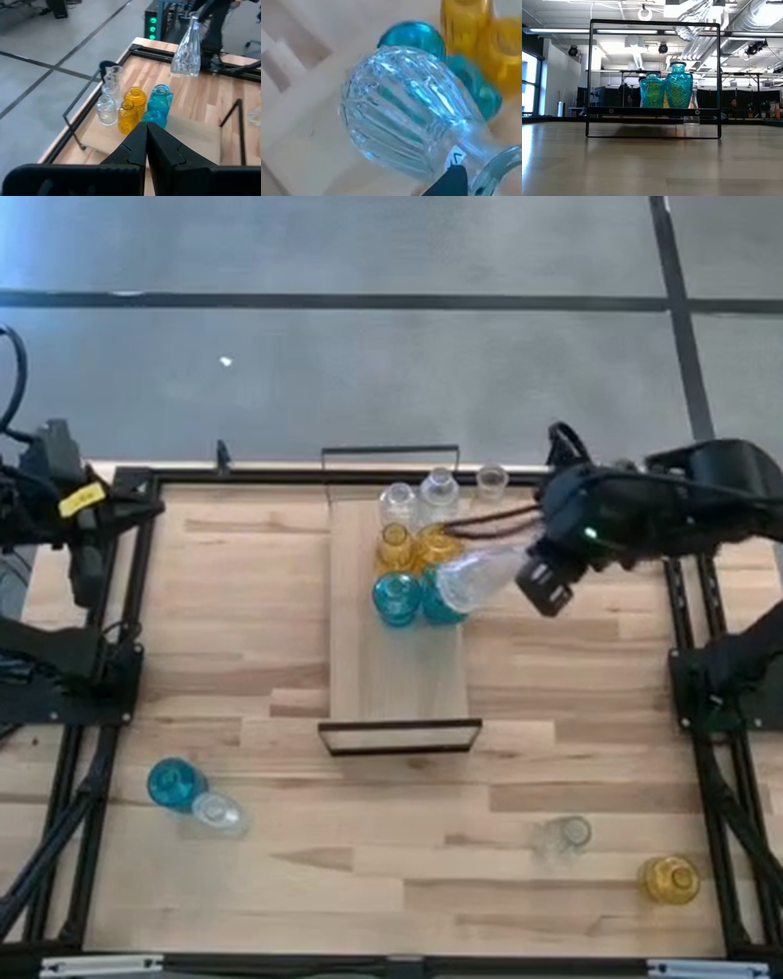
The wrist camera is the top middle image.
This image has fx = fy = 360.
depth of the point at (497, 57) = 13.0 inches
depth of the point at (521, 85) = 13.7 inches
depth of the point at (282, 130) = 18.0 inches
